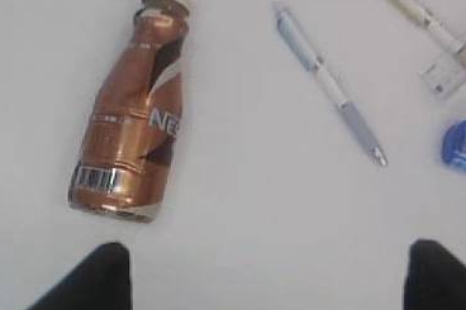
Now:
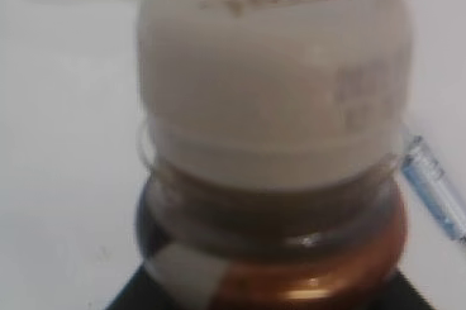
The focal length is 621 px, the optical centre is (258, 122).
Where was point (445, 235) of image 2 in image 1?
[303, 67]
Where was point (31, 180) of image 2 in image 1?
[55, 16]
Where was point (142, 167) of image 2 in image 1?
[123, 15]
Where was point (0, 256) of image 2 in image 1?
[32, 59]
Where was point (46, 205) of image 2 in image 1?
[63, 31]
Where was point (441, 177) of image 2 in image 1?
[299, 30]
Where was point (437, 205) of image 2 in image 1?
[297, 46]
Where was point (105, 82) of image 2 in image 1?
out of view
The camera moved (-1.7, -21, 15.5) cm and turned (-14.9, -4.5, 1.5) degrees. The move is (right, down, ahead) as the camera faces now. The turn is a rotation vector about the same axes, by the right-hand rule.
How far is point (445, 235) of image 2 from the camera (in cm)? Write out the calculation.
In image 1: (303, 67)
Lens distortion: small
Corrected for the turn = (303, 67) rotated by (14.9, 4.5, -1.5) degrees = (353, -107)
Disparity in y = -107 - 235 = -342 px
Pixels from centre = -107 - 122 = -229 px
Depth = (focal length * move down - pixels from centre * move ahead) / disparity = (621 * (-21) - (-229) * 15.5) / (-342) = (-13041 - (-3549.5)) / (-342) = -9491.5 / (-342) = 27.8 cm
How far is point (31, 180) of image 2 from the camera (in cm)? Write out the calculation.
In image 1: (55, 16)
Lens distortion: small
Corrected for the turn = (55, 16) rotated by (14.9, 4.5, -1.5) degrees = (89, -152)
Disparity in y = -152 - 180 = -332 px
Pixels from centre = -152 - 122 = -274 px
Depth = (focal length * move down - pixels from centre * move ahead) / disparity = (621 * (-21) - (-274) * 15.5) / (-332) = (-13041 - (-4247)) / (-332) = -8794 / (-332) = 26.5 cm
